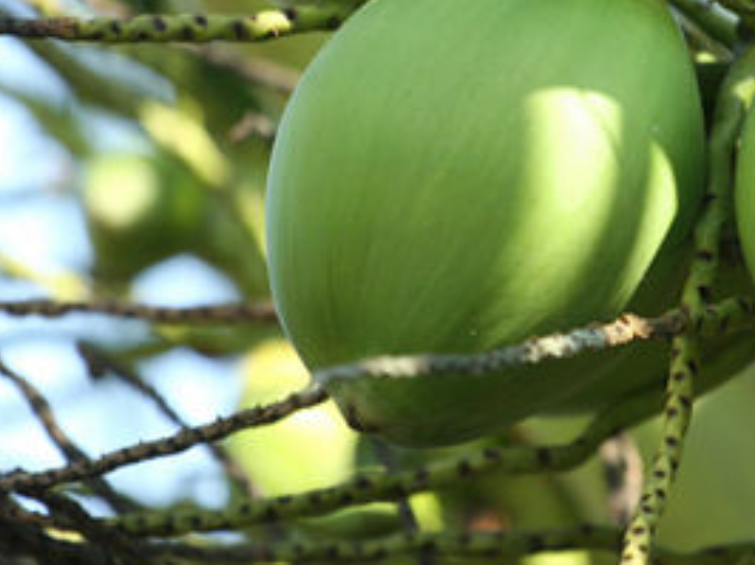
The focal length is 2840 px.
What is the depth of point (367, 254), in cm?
117.4
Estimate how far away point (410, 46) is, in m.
1.198
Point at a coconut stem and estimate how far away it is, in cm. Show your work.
Location: (387, 484)
Edge pixels: (109, 523), (654, 398)
Apparent size = √((654 - 109)² + (523 - 398)²) = 559 px
Real size ≈ 26.4 cm
Depth = focal length × real size / apparent size = 2840 × 26.4 / 559 = 134.1 cm
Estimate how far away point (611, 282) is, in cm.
120.1
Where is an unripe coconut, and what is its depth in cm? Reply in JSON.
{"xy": [478, 180], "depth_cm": 116.5}
